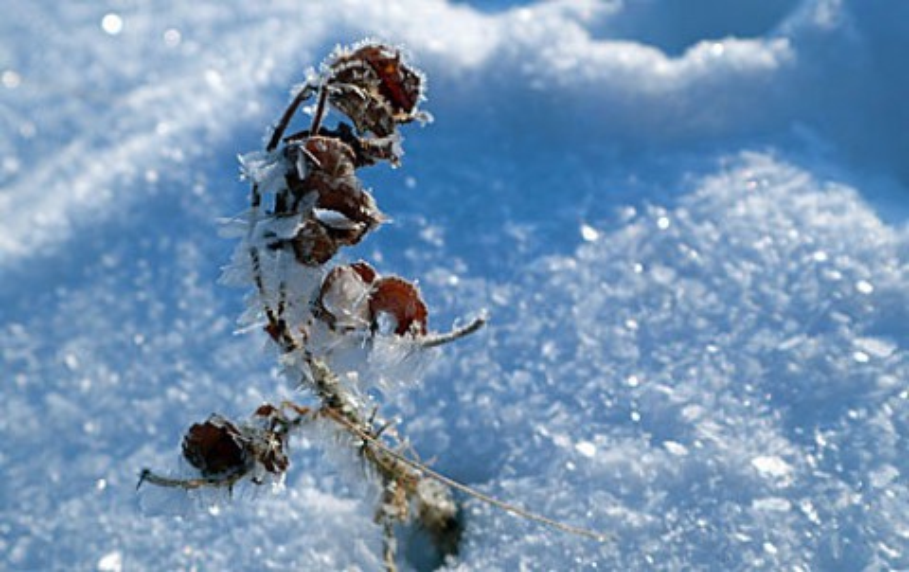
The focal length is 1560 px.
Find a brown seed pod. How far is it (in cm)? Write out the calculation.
Location: (375, 88)
Edge pixels: (336, 59), (413, 118)
Span in the image = sqrt((413 - 336)^2 + (118 - 59)^2) = 97 px
Physical span ≈ 1.1 cm
Depth = focal length * physical span / span in the image = 1560 * 1.1 / 97 = 17.7 cm
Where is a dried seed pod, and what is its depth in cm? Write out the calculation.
Location: (334, 188)
Edge pixels: (305, 141), (362, 237)
Span in the image = sqrt((362 - 305)^2 + (237 - 141)^2) = 112 px
Physical span ≈ 1.2 cm
Depth = focal length * physical span / span in the image = 1560 * 1.2 / 112 = 16.7 cm
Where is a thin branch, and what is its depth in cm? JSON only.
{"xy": [288, 116], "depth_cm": 16.1}
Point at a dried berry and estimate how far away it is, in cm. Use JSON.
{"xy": [216, 447], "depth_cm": 18.4}
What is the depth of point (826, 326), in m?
0.242
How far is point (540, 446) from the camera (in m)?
0.233
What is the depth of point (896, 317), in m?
0.239
